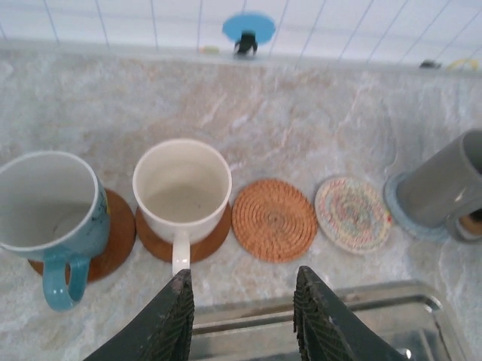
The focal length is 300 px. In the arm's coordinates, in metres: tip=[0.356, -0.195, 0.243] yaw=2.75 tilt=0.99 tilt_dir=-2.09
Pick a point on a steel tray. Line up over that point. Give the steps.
Steel tray: at (361, 300)
Where the gripper would land: (200, 323)
Gap right in the image: about 0.179 m
Gap up in the image: about 0.023 m
Image right, in the arm's axes = (cos(yaw), sin(yaw)) = (cos(2.75), sin(2.75)) = (-0.924, 0.382)
Image up, in the arm's axes = (-sin(yaw), cos(yaw)) = (-0.382, -0.924)
Move = gap right * image right + gap up * image up = 0.179 * (-0.924, 0.382) + 0.023 * (-0.382, -0.924) = (-0.174, 0.047) m
Target = tip + move = (0.356, -0.195) + (-0.174, 0.047) = (0.182, -0.148) m
Length of the move = sqrt((-0.174)^2 + 0.047^2) = 0.180 m
Lined up before the move (within 0.02 m)? 0.180 >= 0.02, so no
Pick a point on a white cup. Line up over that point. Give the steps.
White cup: at (183, 187)
Where the gripper would land: (200, 323)
Gap right in the image: about -0.029 m
Gap up in the image: about 0.130 m
Image right, in the arm's axes = (cos(yaw), sin(yaw)) = (cos(2.75), sin(2.75)) = (-0.924, 0.382)
Image up, in the arm's axes = (-sin(yaw), cos(yaw)) = (-0.382, -0.924)
Move = gap right * image right + gap up * image up = -0.029 * (-0.924, 0.382) + 0.130 * (-0.382, -0.924) = (-0.023, -0.131) m
Target = tip + move = (0.356, -0.195) + (-0.023, -0.131) = (0.333, -0.326) m
Length of the move = sqrt((-0.023)^2 + (-0.131)^2) = 0.133 m
Lined up before the move (within 0.02 m)? 0.133 >= 0.02, so no
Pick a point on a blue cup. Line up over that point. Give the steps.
Blue cup: at (49, 202)
Where the gripper would land: (200, 323)
Gap right in the image: about -0.151 m
Gap up in the image: about 0.099 m
Image right, in the arm's axes = (cos(yaw), sin(yaw)) = (cos(2.75), sin(2.75)) = (-0.924, 0.382)
Image up, in the arm's axes = (-sin(yaw), cos(yaw)) = (-0.382, -0.924)
Move = gap right * image right + gap up * image up = -0.151 * (-0.924, 0.382) + 0.099 * (-0.382, -0.924) = (0.102, -0.149) m
Target = tip + move = (0.356, -0.195) + (0.102, -0.149) = (0.458, -0.344) m
Length of the move = sqrt(0.102^2 + (-0.149)^2) = 0.181 m
Lined up before the move (within 0.02 m)? 0.181 >= 0.02, so no
